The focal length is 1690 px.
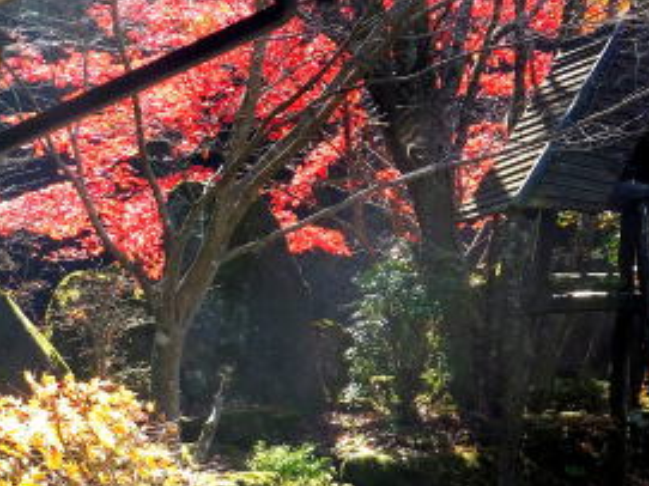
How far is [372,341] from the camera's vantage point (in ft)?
54.8

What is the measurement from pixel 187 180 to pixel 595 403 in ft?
15.9

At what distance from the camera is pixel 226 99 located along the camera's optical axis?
14231 mm

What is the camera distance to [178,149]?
1467cm

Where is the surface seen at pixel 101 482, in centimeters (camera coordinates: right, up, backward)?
(-86, -93, -655)

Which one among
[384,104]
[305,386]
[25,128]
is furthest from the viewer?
[305,386]

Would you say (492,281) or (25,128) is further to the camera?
(492,281)

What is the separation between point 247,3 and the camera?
12901 millimetres

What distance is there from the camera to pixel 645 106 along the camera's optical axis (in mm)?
12336

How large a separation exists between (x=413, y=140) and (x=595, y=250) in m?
4.40

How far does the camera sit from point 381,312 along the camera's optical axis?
53.4 feet

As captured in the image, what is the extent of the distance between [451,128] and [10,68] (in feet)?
12.6

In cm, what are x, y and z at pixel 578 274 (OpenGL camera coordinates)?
(242, -30, -1609)

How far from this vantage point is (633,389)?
44.4ft

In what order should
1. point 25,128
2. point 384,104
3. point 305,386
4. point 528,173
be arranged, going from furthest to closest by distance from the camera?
point 305,386, point 384,104, point 528,173, point 25,128

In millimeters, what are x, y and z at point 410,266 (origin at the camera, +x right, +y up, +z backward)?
(821, -228, -16073)

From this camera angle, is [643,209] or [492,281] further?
[492,281]

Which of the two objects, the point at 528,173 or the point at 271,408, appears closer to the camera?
the point at 528,173

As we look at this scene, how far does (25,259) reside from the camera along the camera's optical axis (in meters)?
21.0

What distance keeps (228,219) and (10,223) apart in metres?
4.62

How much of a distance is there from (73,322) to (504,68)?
15.8 feet

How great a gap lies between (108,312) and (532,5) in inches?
201

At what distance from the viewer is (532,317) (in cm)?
1354
